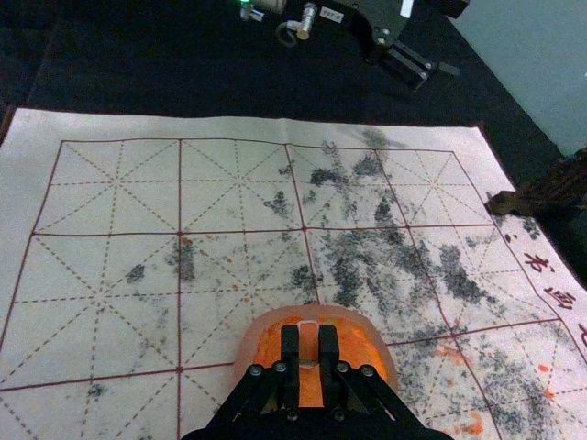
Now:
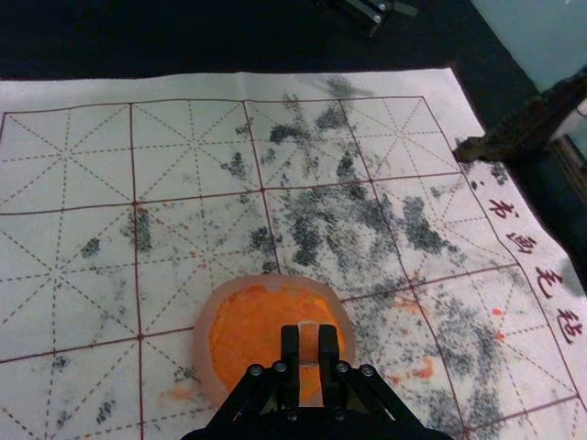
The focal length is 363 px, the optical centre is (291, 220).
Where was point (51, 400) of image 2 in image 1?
[85, 431]
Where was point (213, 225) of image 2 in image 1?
[255, 260]
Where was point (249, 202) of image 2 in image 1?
[291, 239]
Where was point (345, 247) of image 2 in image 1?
[385, 291]
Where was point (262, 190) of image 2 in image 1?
[304, 229]
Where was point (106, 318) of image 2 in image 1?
[147, 347]
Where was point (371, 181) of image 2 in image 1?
[407, 227]
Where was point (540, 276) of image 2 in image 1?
[584, 333]
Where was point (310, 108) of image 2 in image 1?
[347, 155]
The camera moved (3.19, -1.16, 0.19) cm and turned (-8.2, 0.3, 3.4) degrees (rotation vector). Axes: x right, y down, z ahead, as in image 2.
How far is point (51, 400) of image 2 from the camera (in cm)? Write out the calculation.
Match in image 1: (85, 431)
Lens distortion: small
Corrected for the turn = (85, 431) rotated by (8.2, -0.3, -3.4) degrees = (108, 378)
Parallax in x = 108 - 51 = 57 px
Pixels from centre = 108 - 291 = -183 px
Depth = (focal length * move right - pixels from centre * move ahead) / parallax = (363 * 3.19 - (-183) * 0.19) / 57 = (1157.97 - (-34.77)) / 57 = 1192.74 / 57 = 20.9 cm
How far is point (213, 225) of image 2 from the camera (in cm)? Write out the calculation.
Match in image 1: (255, 260)
Lens distortion: small
Corrected for the turn = (255, 260) rotated by (8.2, -0.3, -3.4) degrees = (254, 210)
Parallax in x = 254 - 213 = 41 px
Pixels from centre = 254 - 291 = -37 px
Depth = (focal length * move right - pixels from centre * move ahead) / parallax = (363 * 3.19 - (-37) * 0.19) / 41 = (1157.97 - (-7.03)) / 41 = 1165 / 41 = 28.4 cm
